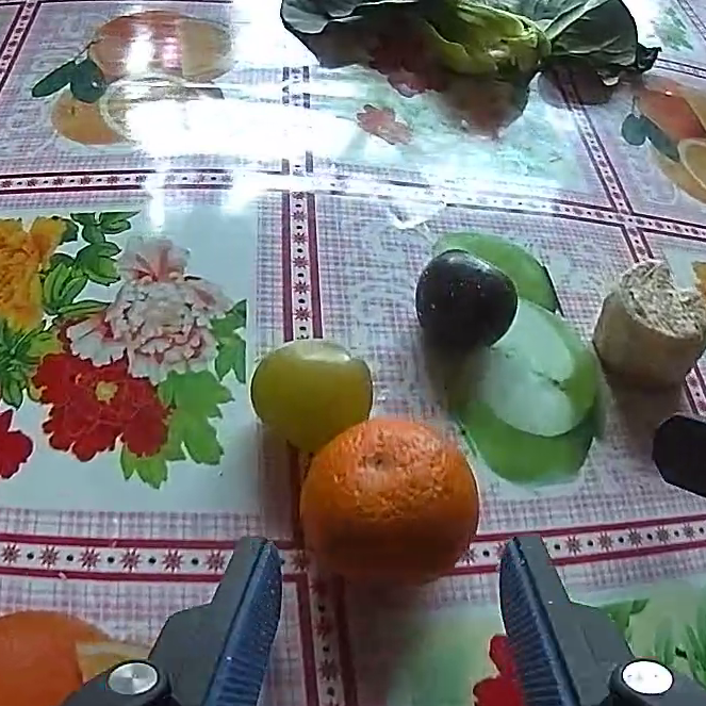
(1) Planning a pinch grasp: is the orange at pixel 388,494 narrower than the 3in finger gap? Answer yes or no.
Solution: Yes.
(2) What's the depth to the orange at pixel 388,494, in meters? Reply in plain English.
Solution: From the lens, the orange at pixel 388,494 is about 0.122m away.
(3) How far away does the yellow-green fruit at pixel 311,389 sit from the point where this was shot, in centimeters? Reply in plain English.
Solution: The depth of the yellow-green fruit at pixel 311,389 is 14.2cm.
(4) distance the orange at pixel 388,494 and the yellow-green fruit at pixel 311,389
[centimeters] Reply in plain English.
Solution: The estimated distance from the yellow-green fruit at pixel 311,389 to the orange at pixel 388,494 is 3.3cm.
